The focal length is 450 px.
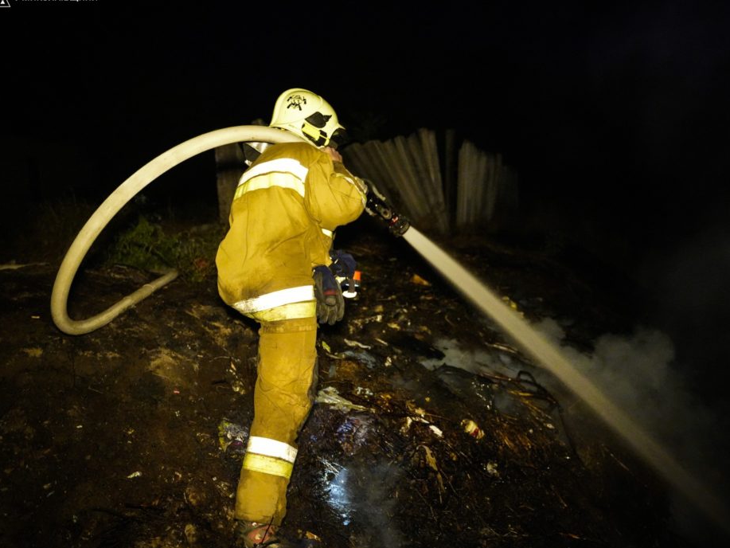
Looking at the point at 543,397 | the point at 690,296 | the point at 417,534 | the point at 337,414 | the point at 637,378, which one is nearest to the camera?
the point at 417,534

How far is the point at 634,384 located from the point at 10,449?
516 cm

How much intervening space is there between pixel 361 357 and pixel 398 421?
82 cm

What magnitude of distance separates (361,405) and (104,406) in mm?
1679

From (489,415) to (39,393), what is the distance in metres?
3.11

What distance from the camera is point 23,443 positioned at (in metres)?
2.49

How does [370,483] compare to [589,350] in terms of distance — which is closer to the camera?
[370,483]

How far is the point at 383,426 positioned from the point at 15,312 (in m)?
2.71

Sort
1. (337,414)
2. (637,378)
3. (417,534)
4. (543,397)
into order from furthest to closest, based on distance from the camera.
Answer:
1. (637,378)
2. (543,397)
3. (337,414)
4. (417,534)

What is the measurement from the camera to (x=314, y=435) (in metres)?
3.10

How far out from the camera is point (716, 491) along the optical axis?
3918mm

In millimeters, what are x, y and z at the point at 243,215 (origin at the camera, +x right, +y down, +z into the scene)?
(-670, -325, 2485)

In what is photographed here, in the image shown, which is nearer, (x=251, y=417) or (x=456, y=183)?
(x=251, y=417)

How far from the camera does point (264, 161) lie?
261cm

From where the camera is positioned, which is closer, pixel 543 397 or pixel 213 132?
pixel 213 132

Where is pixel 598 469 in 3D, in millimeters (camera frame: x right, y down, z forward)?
(1855, 1551, 3518)

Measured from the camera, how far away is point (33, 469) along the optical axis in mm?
2408

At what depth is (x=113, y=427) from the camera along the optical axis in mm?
2720

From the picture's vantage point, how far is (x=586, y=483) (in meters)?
3.37

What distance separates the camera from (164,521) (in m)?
2.39

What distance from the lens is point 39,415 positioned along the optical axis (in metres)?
2.63

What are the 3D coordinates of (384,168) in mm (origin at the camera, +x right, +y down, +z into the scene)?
(300, -1588, 6675)

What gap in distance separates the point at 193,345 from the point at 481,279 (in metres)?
3.63
